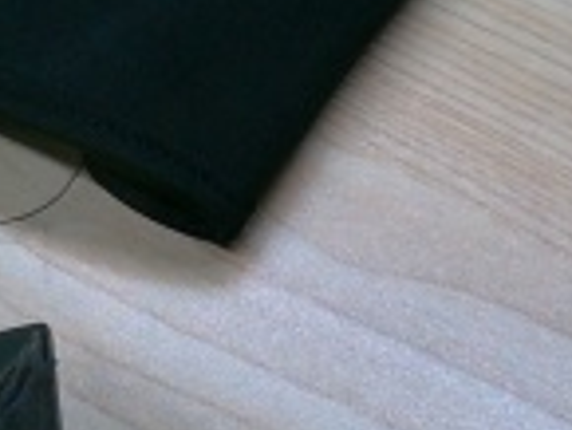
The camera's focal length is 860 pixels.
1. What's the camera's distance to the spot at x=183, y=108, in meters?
about 0.120 meters
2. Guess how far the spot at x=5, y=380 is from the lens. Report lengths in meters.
about 0.076 meters
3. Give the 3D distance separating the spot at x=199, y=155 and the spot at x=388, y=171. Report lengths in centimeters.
about 2.9 centimeters
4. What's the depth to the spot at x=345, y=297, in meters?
about 0.116 meters
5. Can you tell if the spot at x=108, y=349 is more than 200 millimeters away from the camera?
no
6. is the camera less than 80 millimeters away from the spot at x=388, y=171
no
